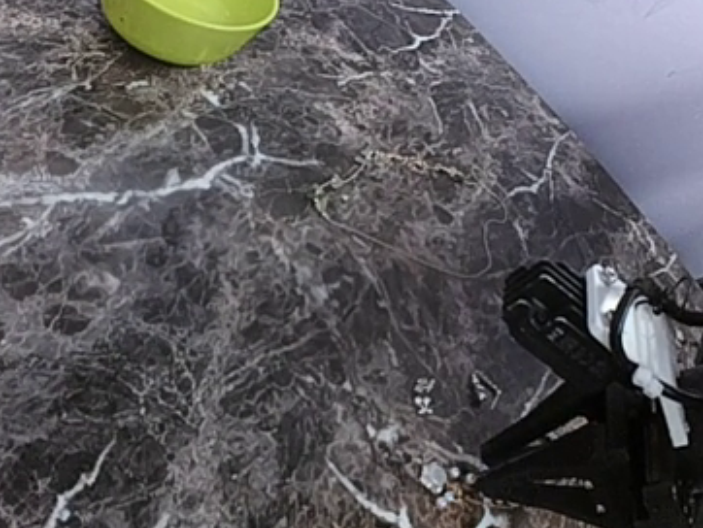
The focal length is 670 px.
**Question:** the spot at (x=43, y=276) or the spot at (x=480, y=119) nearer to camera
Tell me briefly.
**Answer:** That would be the spot at (x=43, y=276).

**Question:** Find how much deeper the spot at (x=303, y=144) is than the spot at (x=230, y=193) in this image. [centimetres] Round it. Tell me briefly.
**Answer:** Roughly 6 cm.

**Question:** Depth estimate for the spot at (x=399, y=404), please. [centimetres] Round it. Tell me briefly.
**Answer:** Its depth is about 33 cm.

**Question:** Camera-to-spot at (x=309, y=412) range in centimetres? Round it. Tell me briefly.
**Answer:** That's 30 cm.

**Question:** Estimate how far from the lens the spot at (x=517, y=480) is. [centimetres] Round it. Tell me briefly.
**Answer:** Depth: 30 cm.

